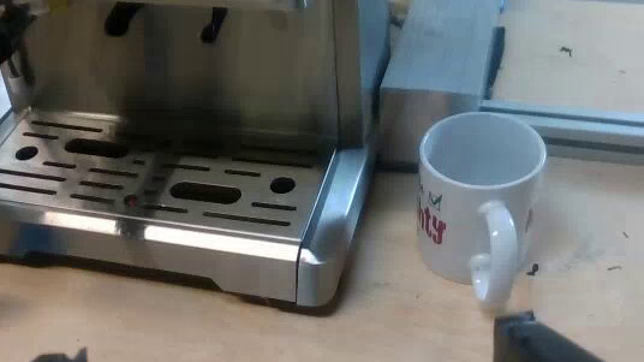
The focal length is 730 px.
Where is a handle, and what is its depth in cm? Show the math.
Pixel: (493, 271)
Opposite edges: (494, 201), (494, 304)
Apparent size = 304 - 201 = 103 px
Real size ≈ 6.8 cm
Depth = focal length · real size / apparent size = 730 · 6.8 / 103 = 48.2 cm
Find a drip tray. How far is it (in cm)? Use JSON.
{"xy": [213, 207], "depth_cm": 53.8}
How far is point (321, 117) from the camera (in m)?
0.569
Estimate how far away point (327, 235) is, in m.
0.511
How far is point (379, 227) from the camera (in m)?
0.584
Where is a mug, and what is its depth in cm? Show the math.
Pixel: (482, 159)
Opposite edges: (456, 280), (491, 113)
Apparent size = √((491 - 456)² + (280 - 113)²) = 171 px
Real size ≈ 12.1 cm
Depth = focal length · real size / apparent size = 730 · 12.1 / 171 = 51.7 cm
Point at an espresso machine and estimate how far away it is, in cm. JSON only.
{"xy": [194, 65], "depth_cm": 57.0}
